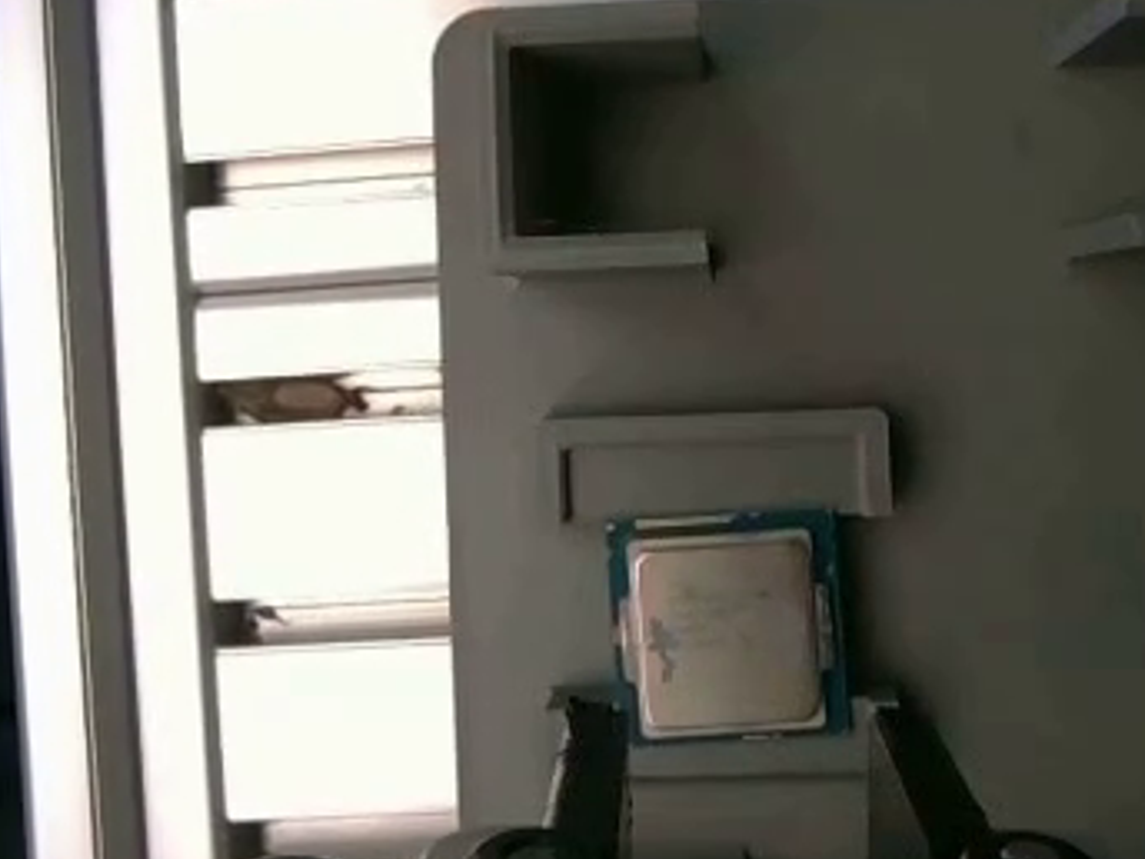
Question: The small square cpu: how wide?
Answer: 36 millimetres

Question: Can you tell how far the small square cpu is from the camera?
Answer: 213 millimetres

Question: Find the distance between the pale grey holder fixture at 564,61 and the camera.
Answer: 207 millimetres

